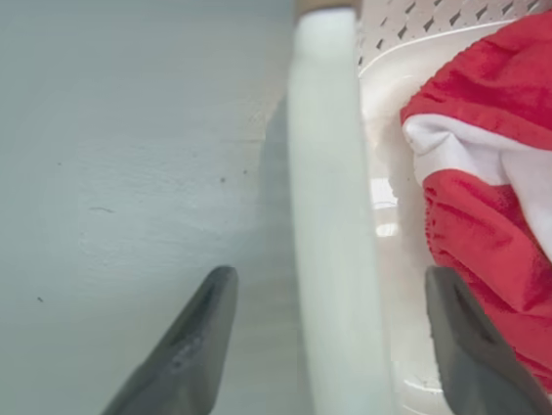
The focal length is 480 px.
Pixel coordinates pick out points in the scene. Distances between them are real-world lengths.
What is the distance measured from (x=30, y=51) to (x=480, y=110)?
18.2 centimetres

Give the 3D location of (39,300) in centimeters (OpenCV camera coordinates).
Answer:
(-10.2, 4.1, 21.6)

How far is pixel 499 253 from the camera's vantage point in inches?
6.21

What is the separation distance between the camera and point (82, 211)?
0.708ft

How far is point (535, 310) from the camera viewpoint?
157 millimetres

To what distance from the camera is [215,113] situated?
21.5 cm

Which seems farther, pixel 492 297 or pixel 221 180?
pixel 221 180

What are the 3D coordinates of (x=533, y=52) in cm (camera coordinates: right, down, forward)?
(9.1, -5.5, 16.3)

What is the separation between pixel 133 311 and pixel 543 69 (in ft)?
0.628

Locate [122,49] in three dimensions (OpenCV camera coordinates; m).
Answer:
(-0.064, -0.066, 0.212)

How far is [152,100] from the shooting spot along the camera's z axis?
21.4 cm

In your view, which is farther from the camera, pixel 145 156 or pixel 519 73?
pixel 145 156

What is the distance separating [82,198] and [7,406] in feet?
0.324

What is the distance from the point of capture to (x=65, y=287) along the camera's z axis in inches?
8.52

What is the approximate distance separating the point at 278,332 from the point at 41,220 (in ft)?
0.374

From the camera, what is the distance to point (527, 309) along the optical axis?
0.519 ft

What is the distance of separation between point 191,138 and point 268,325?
0.297 feet

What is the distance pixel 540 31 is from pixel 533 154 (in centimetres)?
4.6

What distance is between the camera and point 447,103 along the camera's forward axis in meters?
0.170

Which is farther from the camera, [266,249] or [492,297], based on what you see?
[266,249]

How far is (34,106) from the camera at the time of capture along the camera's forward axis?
0.213m
